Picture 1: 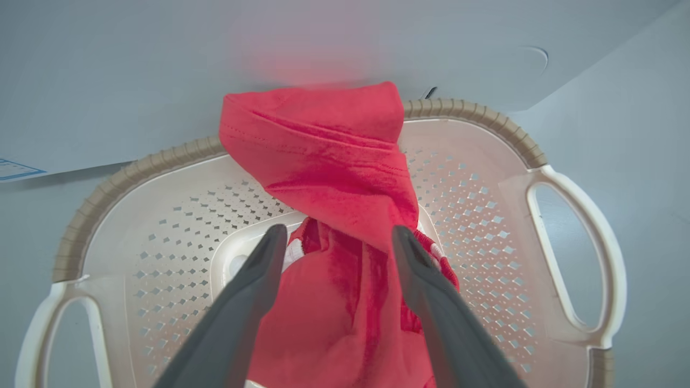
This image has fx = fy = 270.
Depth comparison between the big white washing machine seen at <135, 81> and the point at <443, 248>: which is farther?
point at <443, 248>
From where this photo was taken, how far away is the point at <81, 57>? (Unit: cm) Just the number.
12.9
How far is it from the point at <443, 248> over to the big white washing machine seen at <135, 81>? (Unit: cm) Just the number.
24.7
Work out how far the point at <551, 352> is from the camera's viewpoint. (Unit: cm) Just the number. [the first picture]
14.4
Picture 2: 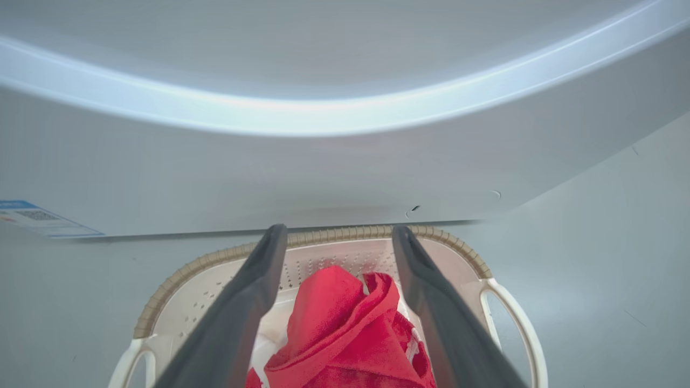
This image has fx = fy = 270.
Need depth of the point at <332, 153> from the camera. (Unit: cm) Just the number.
17.7
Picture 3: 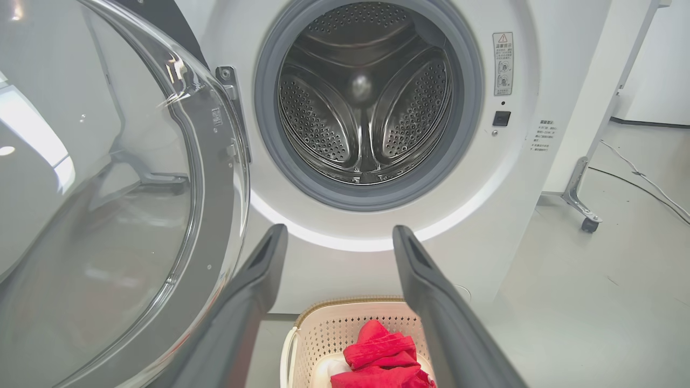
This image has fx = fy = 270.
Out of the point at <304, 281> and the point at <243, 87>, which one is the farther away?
point at <304, 281>
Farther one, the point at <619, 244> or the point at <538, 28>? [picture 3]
point at <619, 244>
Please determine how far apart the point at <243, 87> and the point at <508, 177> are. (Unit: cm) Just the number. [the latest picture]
41.7
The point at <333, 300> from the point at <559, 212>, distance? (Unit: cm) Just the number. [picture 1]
31.2
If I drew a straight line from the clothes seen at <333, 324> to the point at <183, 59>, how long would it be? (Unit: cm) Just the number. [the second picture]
19.8
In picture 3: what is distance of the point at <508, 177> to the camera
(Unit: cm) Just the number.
40.4
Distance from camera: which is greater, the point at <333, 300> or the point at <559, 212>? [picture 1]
point at <559, 212>
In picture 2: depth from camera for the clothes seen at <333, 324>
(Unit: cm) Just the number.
20.4
